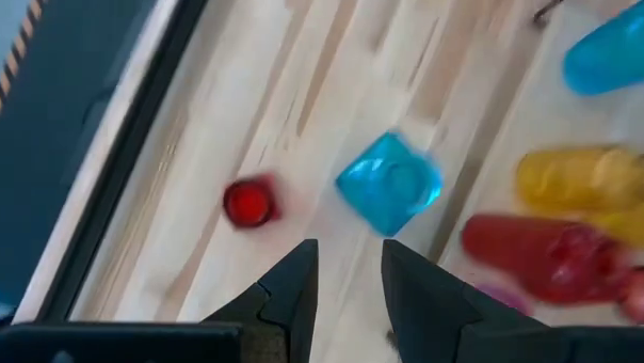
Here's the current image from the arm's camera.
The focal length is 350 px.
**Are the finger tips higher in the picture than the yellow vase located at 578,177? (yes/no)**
No

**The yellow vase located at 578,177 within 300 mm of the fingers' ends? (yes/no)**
Yes

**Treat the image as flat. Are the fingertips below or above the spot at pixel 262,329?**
Above

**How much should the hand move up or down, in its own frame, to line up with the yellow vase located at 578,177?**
Down: 26 mm

